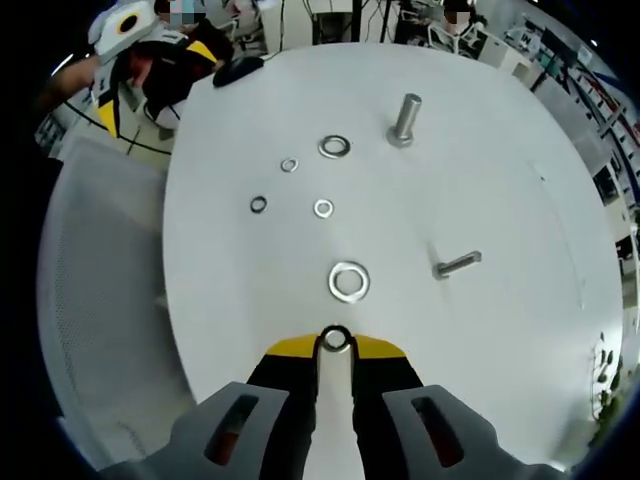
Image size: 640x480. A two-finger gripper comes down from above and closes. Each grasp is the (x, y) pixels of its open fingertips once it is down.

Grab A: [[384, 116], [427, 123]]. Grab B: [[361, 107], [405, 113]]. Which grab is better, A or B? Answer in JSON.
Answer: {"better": "A", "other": "finger_hits_object"}

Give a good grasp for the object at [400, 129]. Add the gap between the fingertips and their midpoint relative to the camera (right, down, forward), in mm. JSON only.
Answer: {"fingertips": [[387, 104], [424, 133]], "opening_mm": 56, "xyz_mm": [84, -137, 188]}

